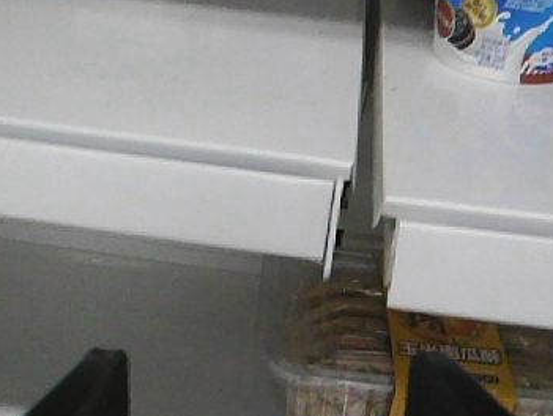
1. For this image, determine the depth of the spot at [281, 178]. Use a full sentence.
Seen from the camera, the spot at [281, 178] lies at a depth of 265 mm.
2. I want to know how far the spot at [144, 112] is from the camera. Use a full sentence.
The depth of the spot at [144, 112] is 293 mm.
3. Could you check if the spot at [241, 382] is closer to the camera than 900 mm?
yes
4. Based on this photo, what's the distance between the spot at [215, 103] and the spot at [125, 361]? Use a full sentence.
The spot at [215, 103] and the spot at [125, 361] are 197 mm apart.
